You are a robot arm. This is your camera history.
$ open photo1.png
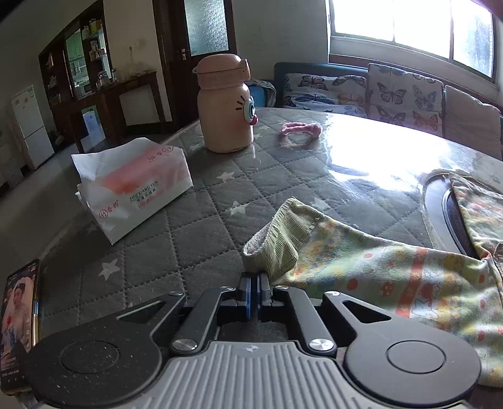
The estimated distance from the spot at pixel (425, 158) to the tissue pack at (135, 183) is 44 centimeters.
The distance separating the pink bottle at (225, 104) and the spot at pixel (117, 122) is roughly 283 centimeters.
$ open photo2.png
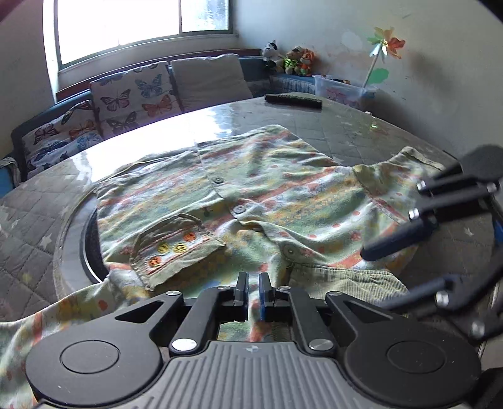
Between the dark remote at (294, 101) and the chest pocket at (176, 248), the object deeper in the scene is the dark remote.
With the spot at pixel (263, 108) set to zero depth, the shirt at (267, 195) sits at -27 centimeters.
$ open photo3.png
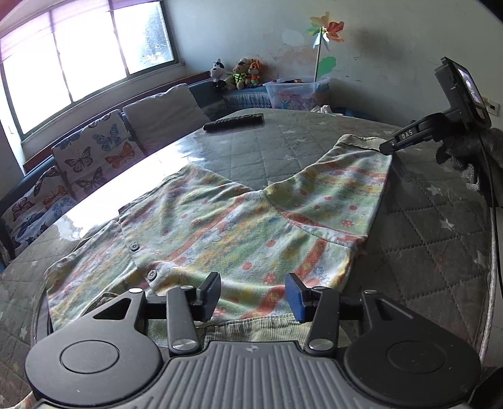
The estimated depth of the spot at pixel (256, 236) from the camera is 25 centimeters.
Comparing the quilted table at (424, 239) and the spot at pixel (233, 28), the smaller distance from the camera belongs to the quilted table at (424, 239).
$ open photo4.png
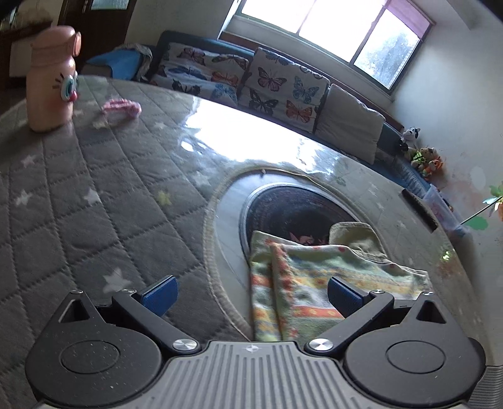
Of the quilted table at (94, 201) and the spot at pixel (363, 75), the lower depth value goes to the quilted table at (94, 201).
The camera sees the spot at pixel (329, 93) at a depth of 156 centimeters.
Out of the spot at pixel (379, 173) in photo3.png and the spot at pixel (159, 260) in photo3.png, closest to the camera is the spot at pixel (159, 260) in photo3.png.
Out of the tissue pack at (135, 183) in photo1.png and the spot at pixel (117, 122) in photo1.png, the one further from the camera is the spot at pixel (117, 122) in photo1.png.
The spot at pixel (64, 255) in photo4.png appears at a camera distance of 15 centimeters.
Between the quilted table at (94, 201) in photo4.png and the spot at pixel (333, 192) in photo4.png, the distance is 37 centimeters.
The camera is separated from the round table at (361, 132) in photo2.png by 45 centimeters.
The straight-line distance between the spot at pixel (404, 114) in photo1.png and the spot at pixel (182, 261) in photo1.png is 174 centimeters.
